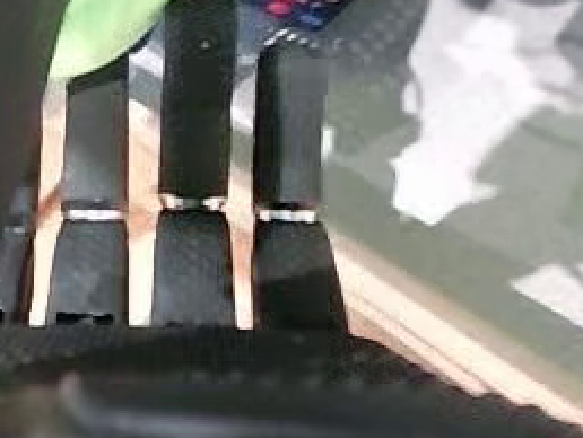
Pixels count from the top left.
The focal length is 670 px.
> From where this photo was taken, how far away is pixel (299,132)?
about 12.9 cm
> How far does pixel (437,278) lie from the point of view of this shot?
about 73.3 cm
> Tell me if pixel (344,53) is beyond 32 cm from the camera.
yep
